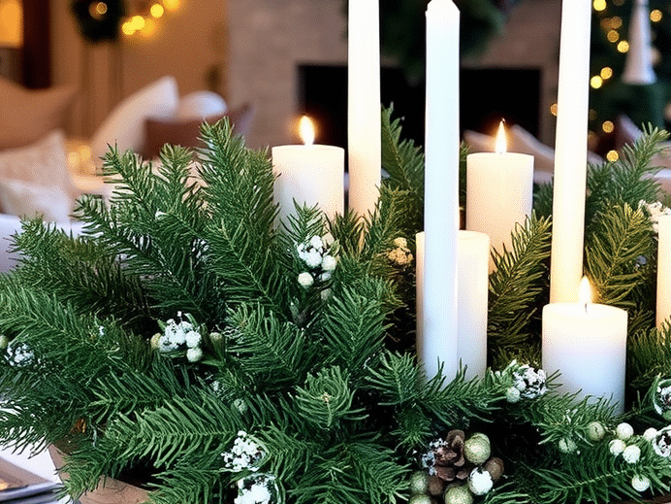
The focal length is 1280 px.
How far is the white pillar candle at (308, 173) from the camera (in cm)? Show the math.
Edges: (308, 117), (308, 205)
Real size ≈ 4.6 cm
Size in the image = 205 - 117 = 88 px
Depth = focal length × real size / size in the image = 1280 × 4.6 / 88 = 66.9 cm
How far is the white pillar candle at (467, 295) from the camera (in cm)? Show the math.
Edges: (466, 230), (466, 376)
Real size ≈ 7.3 cm
Size in the image = 376 - 230 = 146 px
Depth = focal length × real size / size in the image = 1280 × 7.3 / 146 = 64.0 cm
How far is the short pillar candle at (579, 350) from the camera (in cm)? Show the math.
Edges: (587, 279), (581, 394)
Real size ≈ 5.6 cm
Size in the image = √((587 - 581)² + (394 - 279)²) = 115 px
Depth = focal length × real size / size in the image = 1280 × 5.6 / 115 = 62.3 cm
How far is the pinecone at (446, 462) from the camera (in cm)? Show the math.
Edges: (460, 430), (431, 494)
Real size ≈ 3.2 cm
Size in the image = √((460 - 431)² + (494 - 430)²) = 70 px
Depth = focal length × real size / size in the image = 1280 × 3.2 / 70 = 58.5 cm
